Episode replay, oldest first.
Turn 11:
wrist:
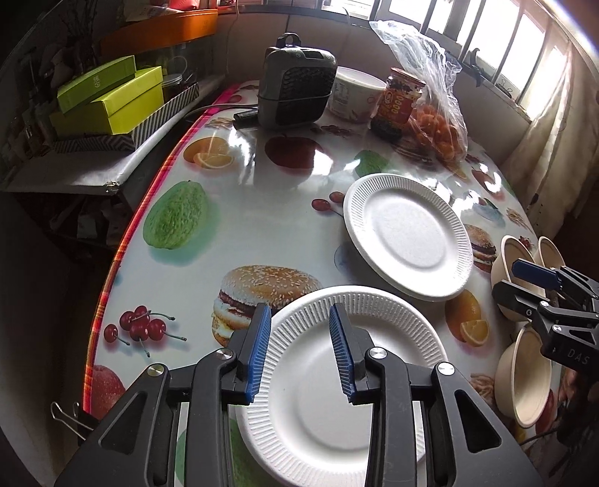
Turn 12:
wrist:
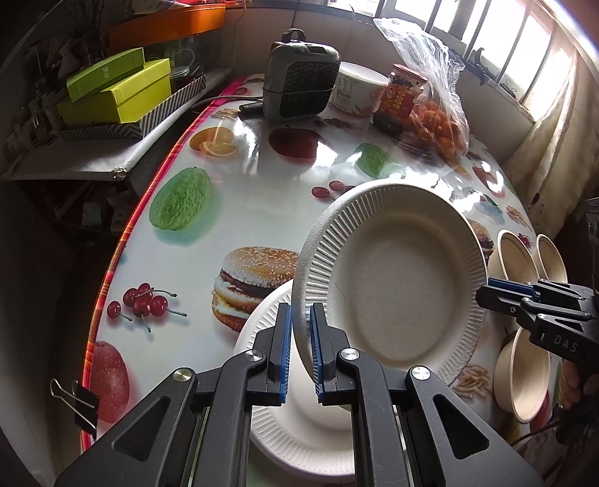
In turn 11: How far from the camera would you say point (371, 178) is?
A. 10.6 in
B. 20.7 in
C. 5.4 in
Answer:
A. 10.6 in
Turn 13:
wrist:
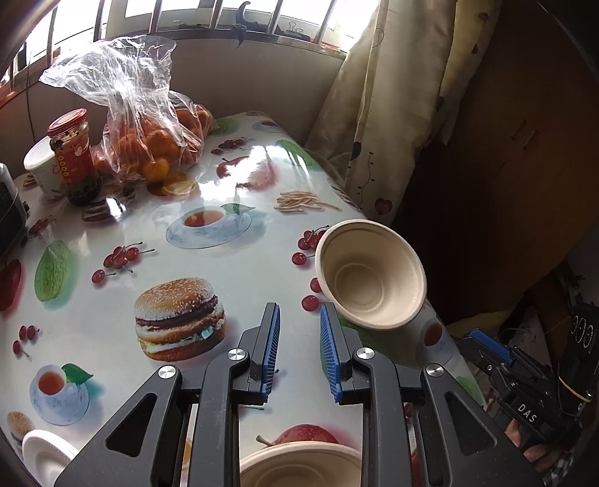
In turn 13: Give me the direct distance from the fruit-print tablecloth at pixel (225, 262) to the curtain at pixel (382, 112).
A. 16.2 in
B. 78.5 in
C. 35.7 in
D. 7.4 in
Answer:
A. 16.2 in
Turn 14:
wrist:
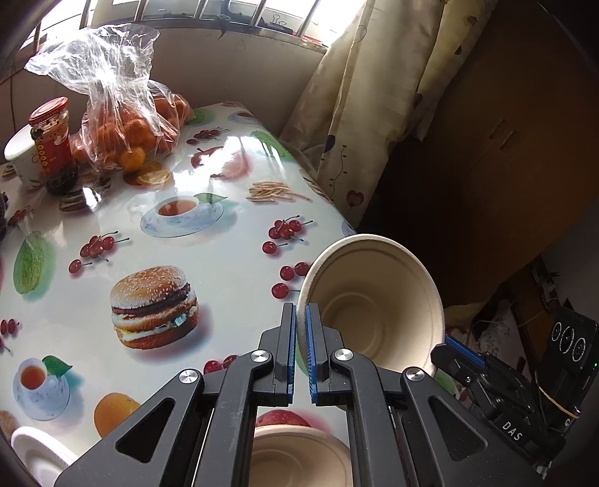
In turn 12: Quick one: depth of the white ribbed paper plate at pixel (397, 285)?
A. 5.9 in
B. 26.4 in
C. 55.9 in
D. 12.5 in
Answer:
A. 5.9 in
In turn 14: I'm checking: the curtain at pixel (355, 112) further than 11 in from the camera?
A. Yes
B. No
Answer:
A. Yes
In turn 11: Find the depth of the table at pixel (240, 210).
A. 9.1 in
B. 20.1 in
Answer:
A. 9.1 in
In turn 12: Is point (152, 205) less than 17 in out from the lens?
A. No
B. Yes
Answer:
B. Yes
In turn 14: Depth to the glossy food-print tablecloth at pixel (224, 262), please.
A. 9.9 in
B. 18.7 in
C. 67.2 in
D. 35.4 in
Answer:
A. 9.9 in
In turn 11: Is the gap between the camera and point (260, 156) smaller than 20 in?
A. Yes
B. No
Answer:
A. Yes
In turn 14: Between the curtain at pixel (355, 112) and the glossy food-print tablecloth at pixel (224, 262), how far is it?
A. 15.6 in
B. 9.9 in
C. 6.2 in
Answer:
A. 15.6 in
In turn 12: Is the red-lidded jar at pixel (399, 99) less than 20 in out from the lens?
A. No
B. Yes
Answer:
B. Yes
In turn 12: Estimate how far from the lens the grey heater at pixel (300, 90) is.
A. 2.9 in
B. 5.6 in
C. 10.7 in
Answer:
C. 10.7 in
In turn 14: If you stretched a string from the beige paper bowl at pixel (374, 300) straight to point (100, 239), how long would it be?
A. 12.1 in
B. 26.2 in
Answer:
A. 12.1 in
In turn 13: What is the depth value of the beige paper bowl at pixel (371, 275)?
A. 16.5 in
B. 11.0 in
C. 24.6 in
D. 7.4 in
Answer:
B. 11.0 in
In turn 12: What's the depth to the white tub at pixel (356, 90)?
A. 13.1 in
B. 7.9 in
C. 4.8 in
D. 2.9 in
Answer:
A. 13.1 in
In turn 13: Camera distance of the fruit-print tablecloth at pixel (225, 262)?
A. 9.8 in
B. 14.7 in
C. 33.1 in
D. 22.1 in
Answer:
A. 9.8 in
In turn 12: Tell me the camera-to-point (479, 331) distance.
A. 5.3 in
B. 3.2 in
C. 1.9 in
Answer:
A. 5.3 in
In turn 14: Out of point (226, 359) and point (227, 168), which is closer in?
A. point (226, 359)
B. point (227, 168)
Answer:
A. point (226, 359)
